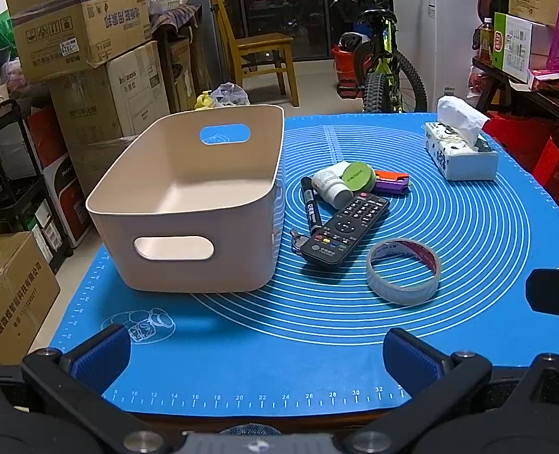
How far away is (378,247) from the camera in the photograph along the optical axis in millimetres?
423

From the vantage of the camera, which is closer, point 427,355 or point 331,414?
point 427,355

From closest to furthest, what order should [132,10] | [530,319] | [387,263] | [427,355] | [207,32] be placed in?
[427,355] < [530,319] < [387,263] < [132,10] < [207,32]

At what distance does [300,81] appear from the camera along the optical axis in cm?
275.6

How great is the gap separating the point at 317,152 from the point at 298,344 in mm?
413

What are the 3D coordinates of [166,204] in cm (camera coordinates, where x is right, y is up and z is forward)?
(-17.0, 3.4, 56.7)

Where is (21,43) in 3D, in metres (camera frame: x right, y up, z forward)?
(-0.746, 0.550, 0.853)

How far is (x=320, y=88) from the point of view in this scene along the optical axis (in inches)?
101.84

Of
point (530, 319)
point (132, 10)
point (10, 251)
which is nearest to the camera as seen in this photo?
point (530, 319)

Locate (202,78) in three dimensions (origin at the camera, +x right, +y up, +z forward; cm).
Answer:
(-43.6, 86.2, 209.0)

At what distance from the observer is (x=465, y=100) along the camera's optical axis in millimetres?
1484

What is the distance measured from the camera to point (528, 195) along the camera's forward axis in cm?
51.3

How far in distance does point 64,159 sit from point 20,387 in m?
1.336

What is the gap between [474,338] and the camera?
1.067 feet

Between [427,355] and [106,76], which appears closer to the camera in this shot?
[427,355]

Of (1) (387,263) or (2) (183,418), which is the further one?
(1) (387,263)

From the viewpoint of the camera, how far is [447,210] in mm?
500

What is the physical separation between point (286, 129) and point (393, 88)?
1.802 ft

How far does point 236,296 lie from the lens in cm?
40.6

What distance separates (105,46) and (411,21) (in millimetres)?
1463

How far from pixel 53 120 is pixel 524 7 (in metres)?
1.657

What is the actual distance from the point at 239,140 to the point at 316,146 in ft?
0.548

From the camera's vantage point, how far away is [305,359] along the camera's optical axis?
0.331 m
